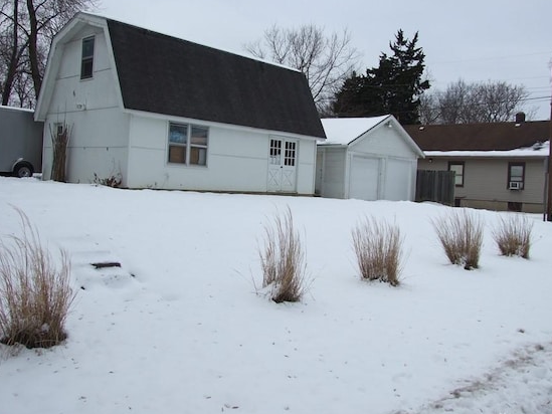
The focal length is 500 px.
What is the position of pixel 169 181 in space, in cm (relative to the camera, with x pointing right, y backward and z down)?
(-337, -1577, -81)

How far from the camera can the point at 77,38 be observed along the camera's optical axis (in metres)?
17.1

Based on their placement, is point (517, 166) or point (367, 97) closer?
point (517, 166)

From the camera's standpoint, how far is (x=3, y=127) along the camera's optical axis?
18744 millimetres

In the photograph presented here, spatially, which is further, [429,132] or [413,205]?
[429,132]

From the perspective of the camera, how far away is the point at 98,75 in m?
16.1

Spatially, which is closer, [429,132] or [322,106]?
[429,132]

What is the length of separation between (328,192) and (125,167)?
10317 mm

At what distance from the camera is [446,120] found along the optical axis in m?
55.2

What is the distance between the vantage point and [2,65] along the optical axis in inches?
1309

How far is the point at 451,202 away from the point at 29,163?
1968cm

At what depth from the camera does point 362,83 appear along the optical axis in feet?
148

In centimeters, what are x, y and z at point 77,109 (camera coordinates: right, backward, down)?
(-668, -1683, -331)

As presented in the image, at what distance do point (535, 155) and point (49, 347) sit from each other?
2799 cm

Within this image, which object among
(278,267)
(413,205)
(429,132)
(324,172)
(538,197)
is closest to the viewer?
(278,267)

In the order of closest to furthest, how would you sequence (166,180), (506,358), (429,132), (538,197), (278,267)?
(506,358) < (278,267) < (166,180) < (538,197) < (429,132)

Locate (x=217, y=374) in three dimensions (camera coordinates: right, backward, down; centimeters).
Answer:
(-48, -410, 137)

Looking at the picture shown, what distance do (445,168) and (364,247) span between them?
25722mm

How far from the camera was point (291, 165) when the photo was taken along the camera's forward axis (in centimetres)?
1996

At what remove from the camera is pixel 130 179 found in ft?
48.6

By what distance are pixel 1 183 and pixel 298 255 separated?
8899 millimetres

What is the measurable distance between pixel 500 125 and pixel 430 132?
446 centimetres

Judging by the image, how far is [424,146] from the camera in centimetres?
3286
